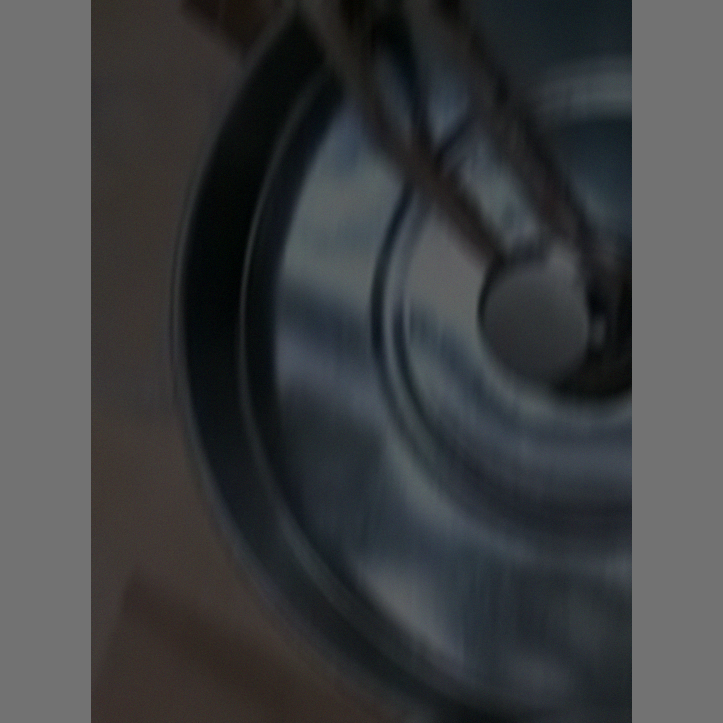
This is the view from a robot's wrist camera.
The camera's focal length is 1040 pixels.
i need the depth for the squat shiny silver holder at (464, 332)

90 mm

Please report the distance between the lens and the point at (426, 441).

91 mm

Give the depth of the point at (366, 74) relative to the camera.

92 mm

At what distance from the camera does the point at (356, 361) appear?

94 mm

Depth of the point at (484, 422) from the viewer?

89 mm

